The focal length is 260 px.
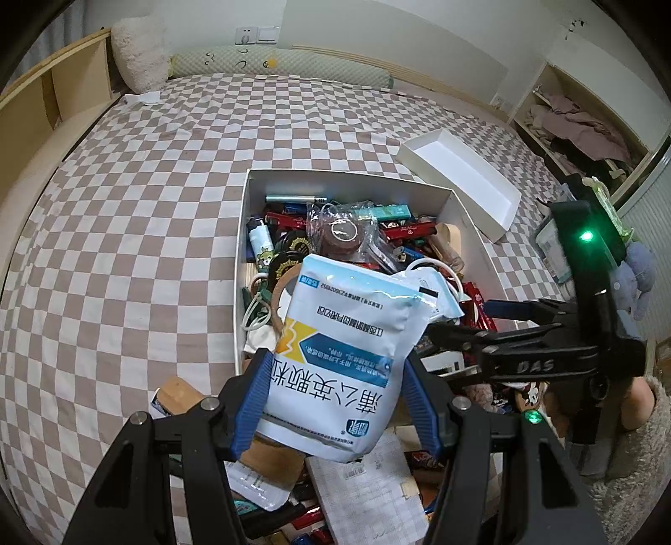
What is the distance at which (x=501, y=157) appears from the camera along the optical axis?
0.794 m

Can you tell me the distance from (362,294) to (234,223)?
327mm

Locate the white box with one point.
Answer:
[241, 268]

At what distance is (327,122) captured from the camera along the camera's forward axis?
57.6cm

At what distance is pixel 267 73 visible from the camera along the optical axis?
2.240 ft

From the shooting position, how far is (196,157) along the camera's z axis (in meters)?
0.419

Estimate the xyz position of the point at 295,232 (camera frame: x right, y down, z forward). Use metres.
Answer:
(-0.043, -0.062, 0.289)

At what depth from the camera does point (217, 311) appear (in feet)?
1.002

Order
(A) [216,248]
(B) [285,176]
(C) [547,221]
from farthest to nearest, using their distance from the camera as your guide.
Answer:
1. (C) [547,221]
2. (A) [216,248]
3. (B) [285,176]

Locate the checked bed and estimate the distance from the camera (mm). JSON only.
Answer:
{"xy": [126, 210], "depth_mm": 323}

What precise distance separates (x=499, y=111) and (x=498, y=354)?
171.0cm

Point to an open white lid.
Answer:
(461, 185)

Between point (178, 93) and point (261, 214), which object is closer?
point (261, 214)

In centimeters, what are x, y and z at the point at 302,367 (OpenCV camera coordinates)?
(-1.4, 3.6, 11.1)

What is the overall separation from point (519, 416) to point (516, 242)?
647mm

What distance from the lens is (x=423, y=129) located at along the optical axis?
708 millimetres

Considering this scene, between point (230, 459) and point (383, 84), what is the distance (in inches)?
47.53

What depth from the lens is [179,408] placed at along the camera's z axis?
0.698ft

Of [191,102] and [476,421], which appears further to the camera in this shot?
[191,102]

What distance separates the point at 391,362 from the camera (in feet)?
0.362
